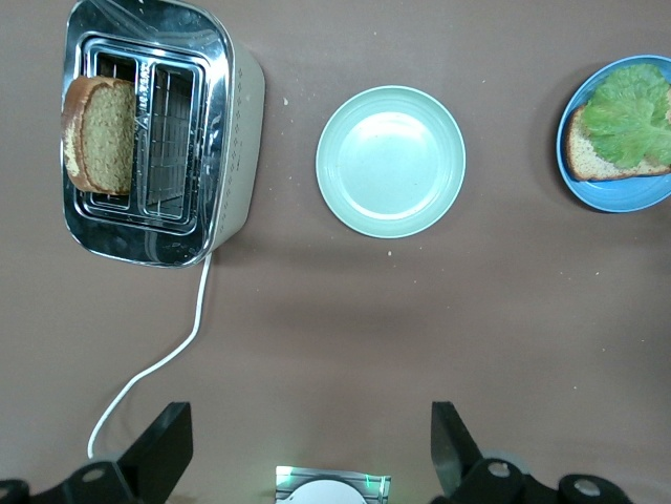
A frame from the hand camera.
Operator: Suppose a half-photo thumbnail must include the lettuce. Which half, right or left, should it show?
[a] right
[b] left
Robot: a
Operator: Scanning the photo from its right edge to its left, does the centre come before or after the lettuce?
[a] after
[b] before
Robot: a
